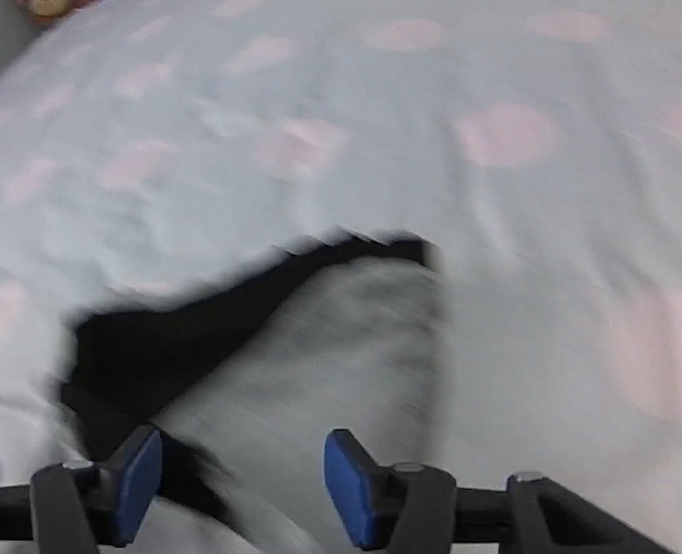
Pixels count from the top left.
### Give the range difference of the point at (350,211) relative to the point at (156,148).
-11.5cm

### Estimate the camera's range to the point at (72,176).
47.0cm

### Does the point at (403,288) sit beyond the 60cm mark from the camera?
Nope

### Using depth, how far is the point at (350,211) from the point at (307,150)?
7.8cm

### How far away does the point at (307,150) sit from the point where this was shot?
39.3cm

